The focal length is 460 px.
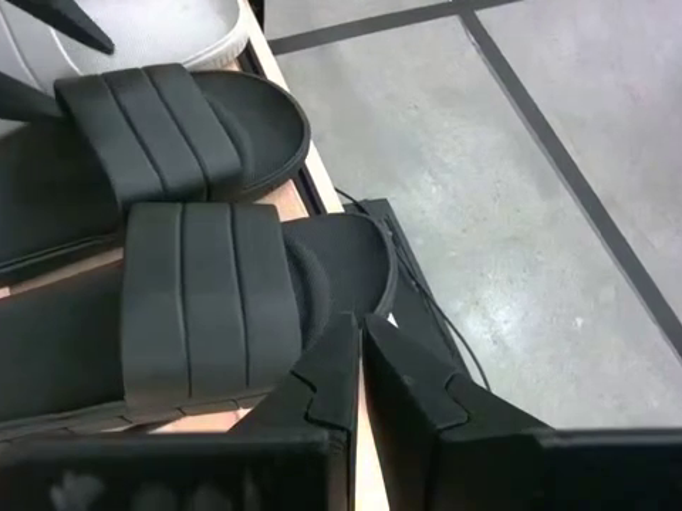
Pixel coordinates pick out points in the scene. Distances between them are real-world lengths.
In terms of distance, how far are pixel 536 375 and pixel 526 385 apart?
0.04 meters

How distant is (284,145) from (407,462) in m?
0.26

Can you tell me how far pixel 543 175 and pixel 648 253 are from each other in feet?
1.39

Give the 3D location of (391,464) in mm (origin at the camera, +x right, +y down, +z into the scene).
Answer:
(9, 37, 81)

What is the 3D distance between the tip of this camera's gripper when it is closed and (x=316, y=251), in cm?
14.6

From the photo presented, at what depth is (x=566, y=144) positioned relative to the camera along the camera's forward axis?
1.67m

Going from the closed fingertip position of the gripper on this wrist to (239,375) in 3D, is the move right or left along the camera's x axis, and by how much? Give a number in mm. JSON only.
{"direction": "left", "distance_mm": 51}

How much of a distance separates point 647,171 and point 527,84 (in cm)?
52.7

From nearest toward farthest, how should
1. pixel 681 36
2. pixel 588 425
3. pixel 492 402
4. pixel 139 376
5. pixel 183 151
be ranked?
pixel 492 402
pixel 139 376
pixel 183 151
pixel 588 425
pixel 681 36

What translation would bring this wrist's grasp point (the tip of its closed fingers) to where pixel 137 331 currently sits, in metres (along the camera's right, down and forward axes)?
(-0.093, 0.014, 0.084)

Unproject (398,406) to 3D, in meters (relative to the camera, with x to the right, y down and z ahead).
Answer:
(0.009, 0.024, 0.074)

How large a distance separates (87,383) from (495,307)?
1.33 meters

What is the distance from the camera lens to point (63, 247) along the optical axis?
25.5cm

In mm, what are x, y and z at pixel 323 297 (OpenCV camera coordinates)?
(-9, 21, 235)

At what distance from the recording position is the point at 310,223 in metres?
0.26

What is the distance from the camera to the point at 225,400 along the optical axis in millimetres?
205

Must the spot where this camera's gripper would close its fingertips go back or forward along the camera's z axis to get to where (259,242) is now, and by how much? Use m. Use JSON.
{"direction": "forward", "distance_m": 0.116}

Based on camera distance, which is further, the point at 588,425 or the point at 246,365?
the point at 588,425

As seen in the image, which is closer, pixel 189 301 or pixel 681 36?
pixel 189 301

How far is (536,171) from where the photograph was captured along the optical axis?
160.8 centimetres

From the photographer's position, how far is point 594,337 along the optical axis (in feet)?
4.65

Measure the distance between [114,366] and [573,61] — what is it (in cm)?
206.9

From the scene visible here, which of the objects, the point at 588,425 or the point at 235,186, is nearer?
the point at 235,186

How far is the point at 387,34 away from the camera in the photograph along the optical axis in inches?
68.27

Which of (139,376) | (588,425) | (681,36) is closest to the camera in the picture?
(139,376)

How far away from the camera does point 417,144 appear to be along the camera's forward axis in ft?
5.16

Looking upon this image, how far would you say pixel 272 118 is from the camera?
0.31m
